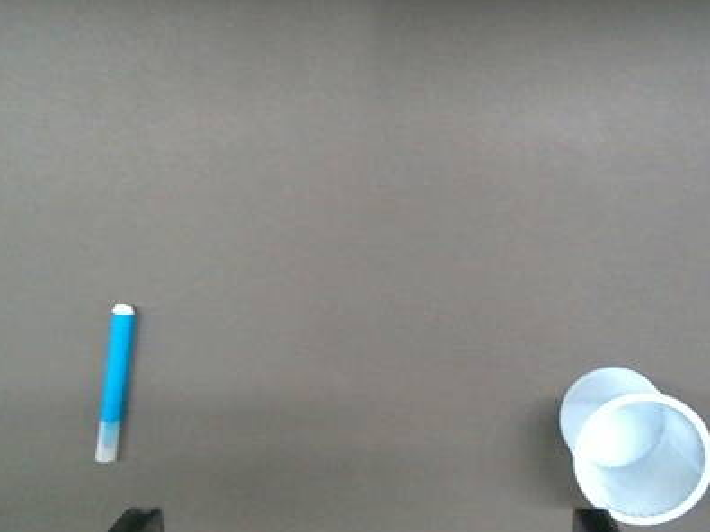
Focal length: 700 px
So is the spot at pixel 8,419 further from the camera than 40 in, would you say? Nope
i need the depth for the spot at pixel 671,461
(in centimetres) About 49.0 cm
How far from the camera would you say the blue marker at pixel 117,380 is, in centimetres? About 57.9 cm
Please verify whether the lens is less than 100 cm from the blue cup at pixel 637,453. Yep
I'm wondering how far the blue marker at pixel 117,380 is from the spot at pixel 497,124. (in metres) About 0.367 m
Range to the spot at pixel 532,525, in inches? About 21.7 in
